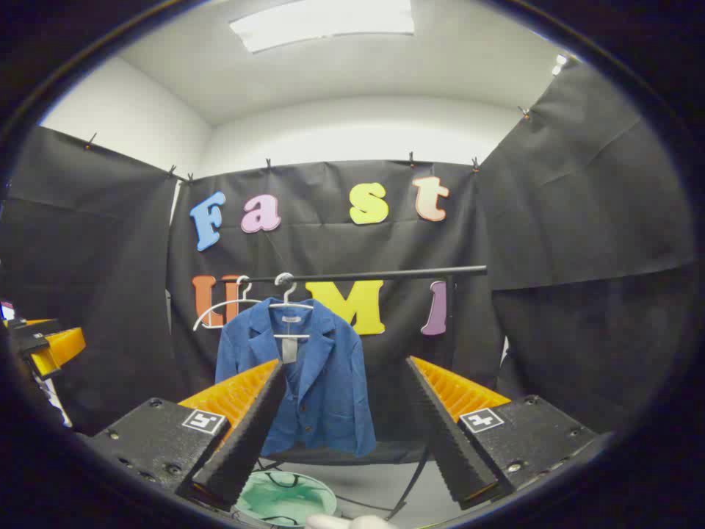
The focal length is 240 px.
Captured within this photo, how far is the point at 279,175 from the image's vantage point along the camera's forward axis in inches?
48.11

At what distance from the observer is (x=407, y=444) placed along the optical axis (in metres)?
0.937

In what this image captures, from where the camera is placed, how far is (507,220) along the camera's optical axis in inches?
36.49

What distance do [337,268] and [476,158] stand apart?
119.7 centimetres

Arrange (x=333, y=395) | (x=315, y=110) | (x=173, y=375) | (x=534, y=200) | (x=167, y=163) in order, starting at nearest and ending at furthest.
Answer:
1. (x=333, y=395)
2. (x=534, y=200)
3. (x=173, y=375)
4. (x=167, y=163)
5. (x=315, y=110)

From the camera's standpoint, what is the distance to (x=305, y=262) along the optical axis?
112.3cm

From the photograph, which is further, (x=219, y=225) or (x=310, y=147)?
(x=310, y=147)

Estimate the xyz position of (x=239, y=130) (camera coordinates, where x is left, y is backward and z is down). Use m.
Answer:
(1.112, -1.801, -1.548)

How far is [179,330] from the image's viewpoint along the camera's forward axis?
1.022m

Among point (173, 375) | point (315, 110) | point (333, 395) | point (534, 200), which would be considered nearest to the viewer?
point (333, 395)

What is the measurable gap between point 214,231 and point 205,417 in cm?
131.0

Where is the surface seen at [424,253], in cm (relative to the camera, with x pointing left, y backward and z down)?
(-35.6, -112.6, -6.5)

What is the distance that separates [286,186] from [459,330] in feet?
4.072

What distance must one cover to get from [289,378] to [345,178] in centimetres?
113.4

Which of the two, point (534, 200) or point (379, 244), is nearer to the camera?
point (534, 200)

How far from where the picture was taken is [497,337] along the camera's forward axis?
0.958m

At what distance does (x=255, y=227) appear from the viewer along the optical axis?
3.769 ft

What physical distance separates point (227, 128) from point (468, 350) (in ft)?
9.707

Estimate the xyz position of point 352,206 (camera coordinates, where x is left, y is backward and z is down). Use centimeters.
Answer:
(-0.4, -119.4, -34.2)

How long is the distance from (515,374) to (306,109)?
9.230 ft

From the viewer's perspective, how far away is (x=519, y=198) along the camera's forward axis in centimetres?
84.0

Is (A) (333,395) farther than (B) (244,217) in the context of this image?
No

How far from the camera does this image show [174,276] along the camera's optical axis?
1.066m
